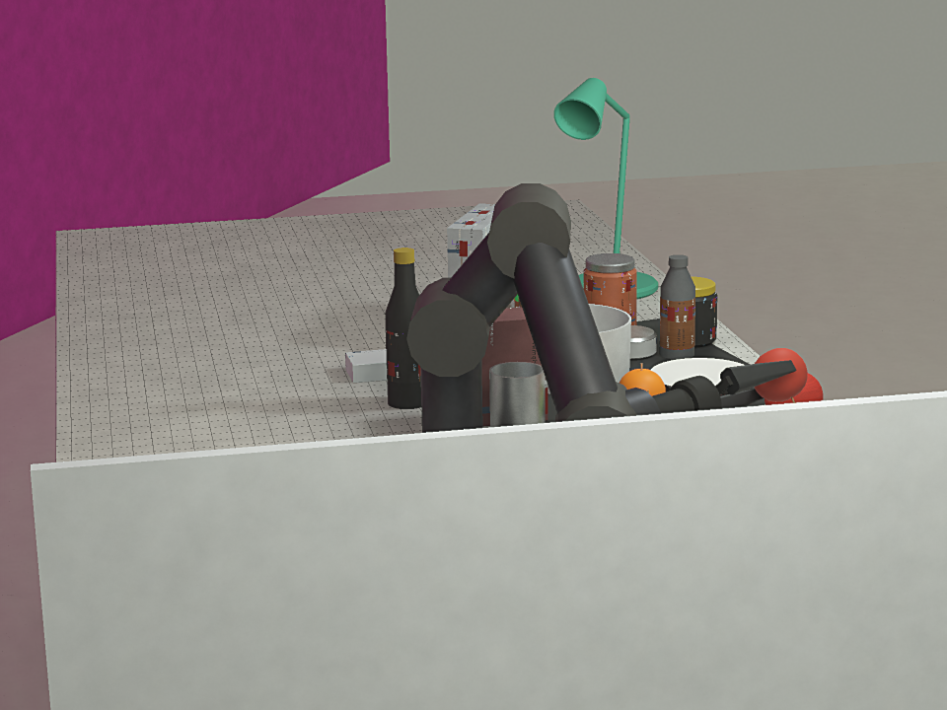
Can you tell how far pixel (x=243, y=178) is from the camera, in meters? It's 7.01 metres away.
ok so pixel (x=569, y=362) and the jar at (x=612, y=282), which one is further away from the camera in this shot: The jar at (x=612, y=282) is further away.
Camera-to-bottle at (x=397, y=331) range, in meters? Estimated at 2.91 metres.
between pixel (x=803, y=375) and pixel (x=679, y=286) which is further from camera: Looks like pixel (x=679, y=286).
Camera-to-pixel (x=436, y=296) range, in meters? It's 2.59 metres away.
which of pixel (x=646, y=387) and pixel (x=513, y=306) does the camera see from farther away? Looks like pixel (x=513, y=306).
